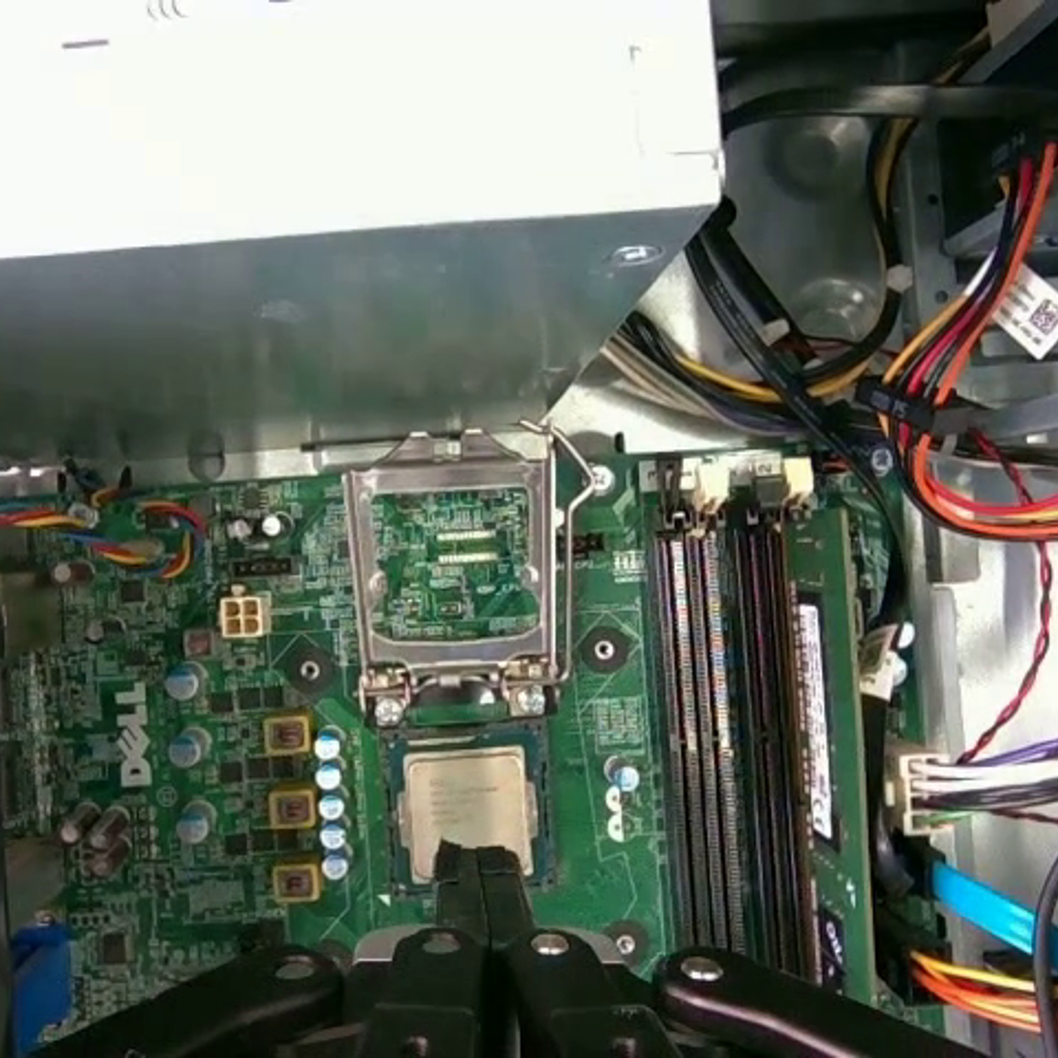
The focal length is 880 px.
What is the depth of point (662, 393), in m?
0.221
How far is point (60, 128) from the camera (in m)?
0.083
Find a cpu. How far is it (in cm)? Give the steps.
Location: (466, 810)
Edge pixels: (399, 818), (533, 807)
Span in the image = sqrt((533 - 399)^2 + (818 - 807)^2) = 134 px
Physical span: about 3.3 cm
Depth = focal length * physical span / span in the image = 880 * 3.3 / 134 = 21.7 cm
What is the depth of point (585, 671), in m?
0.223
